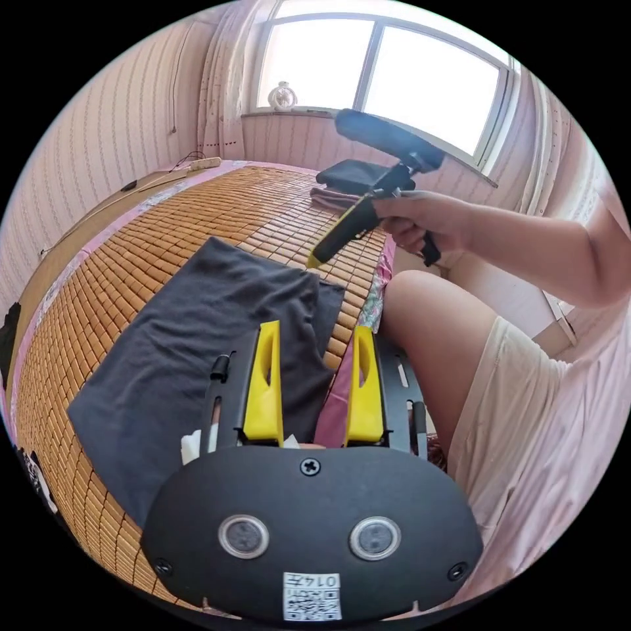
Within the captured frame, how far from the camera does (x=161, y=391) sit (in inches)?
8.05

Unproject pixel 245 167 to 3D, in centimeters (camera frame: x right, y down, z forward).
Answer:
(-42.9, -91.0, 82.2)

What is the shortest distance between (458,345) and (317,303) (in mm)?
240

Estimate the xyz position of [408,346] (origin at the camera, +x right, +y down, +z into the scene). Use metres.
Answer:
(0.162, 0.044, 0.305)

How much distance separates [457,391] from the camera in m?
0.203

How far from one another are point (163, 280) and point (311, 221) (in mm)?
417

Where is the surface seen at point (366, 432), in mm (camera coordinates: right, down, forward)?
(18, 41, 60)

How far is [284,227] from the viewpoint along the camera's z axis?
0.459 metres

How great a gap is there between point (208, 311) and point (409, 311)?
0.356 metres

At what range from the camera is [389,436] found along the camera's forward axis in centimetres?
5.8

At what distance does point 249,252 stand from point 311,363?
0.287 metres

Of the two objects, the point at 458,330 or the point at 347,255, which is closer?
the point at 458,330

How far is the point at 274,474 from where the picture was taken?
0.138ft

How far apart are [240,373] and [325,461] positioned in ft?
0.180

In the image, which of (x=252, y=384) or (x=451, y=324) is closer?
(x=252, y=384)

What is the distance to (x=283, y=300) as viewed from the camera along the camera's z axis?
305 millimetres

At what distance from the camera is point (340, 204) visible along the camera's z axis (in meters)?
0.538

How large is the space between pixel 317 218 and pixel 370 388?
55.4 centimetres

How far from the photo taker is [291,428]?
0.216 m

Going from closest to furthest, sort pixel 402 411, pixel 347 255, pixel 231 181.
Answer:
pixel 402 411, pixel 347 255, pixel 231 181

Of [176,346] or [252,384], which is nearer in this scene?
[252,384]

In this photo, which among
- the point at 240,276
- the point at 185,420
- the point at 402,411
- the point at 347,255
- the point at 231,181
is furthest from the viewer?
the point at 231,181

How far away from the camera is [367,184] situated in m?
0.497
